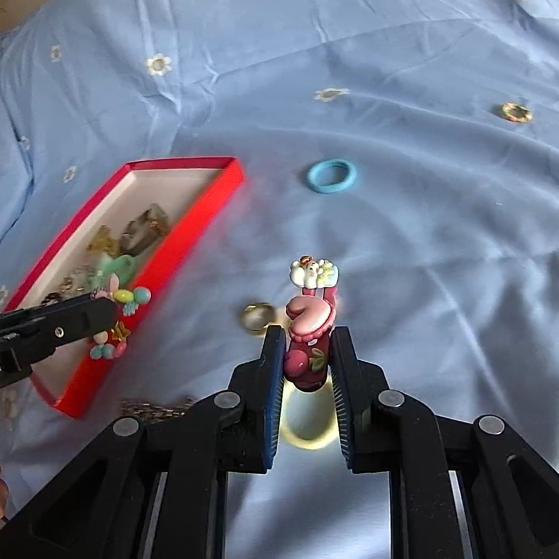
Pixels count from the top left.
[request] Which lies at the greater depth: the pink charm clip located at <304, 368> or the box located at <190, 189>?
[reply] the box
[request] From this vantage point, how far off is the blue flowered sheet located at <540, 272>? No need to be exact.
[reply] 16 cm
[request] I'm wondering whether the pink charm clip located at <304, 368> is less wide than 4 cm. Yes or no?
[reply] yes
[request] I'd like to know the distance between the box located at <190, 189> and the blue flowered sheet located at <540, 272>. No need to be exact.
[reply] 34 cm
